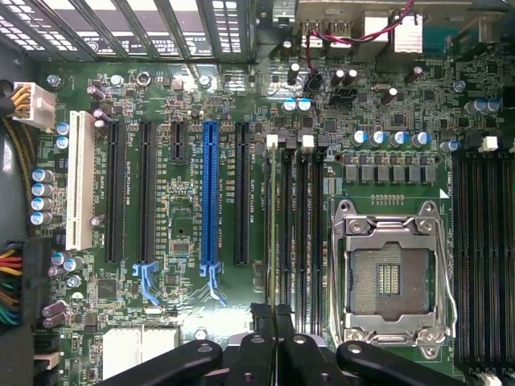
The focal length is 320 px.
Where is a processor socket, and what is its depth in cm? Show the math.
Pixel: (392, 277)
Opposite edges: (392, 344), (394, 216)
Apparent size = √((394 - 392)² + (344 - 216)²) = 128 px
Actual size ≈ 8.3 cm
Distance = focal length · actual size / apparent size = 320 · 8.3 / 128 = 20.8 cm
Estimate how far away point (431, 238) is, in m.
0.203
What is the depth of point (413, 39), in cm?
18.4
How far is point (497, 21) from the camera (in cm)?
19.0
